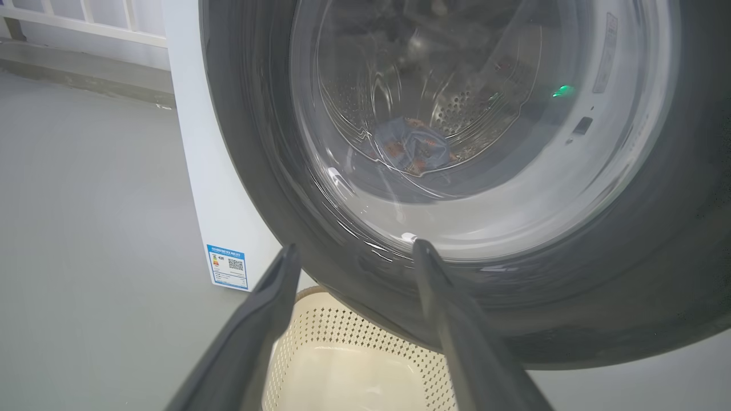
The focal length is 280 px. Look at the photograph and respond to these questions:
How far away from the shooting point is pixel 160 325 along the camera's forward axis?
463 millimetres

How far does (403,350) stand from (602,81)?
48.3cm

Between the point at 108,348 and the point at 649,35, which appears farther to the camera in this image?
the point at 108,348

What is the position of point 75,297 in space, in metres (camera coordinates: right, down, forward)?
(-0.513, 0.171, 0.456)

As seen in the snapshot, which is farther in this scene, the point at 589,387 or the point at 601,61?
the point at 589,387

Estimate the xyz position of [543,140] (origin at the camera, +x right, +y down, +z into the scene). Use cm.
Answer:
(22.1, -7.4, 34.0)

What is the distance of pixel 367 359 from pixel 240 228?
1.039 feet

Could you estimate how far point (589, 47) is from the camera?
27.5cm

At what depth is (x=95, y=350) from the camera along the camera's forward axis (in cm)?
40.6

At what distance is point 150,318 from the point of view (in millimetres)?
467

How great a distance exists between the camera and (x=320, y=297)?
1.410ft

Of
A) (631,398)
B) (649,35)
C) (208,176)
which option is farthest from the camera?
(631,398)

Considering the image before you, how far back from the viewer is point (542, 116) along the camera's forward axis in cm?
32.6

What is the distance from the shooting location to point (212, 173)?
1.211ft

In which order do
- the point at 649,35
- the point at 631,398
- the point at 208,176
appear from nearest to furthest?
the point at 649,35
the point at 208,176
the point at 631,398

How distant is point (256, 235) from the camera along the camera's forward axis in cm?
42.9

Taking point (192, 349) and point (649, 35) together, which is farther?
point (192, 349)

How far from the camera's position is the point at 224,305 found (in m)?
0.516

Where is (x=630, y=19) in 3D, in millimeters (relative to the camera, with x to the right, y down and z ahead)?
(261, -179, 254)

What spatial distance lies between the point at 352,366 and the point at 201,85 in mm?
480

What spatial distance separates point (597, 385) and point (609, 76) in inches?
23.51

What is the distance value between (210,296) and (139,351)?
5.24 inches

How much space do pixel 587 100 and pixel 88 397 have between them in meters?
0.755
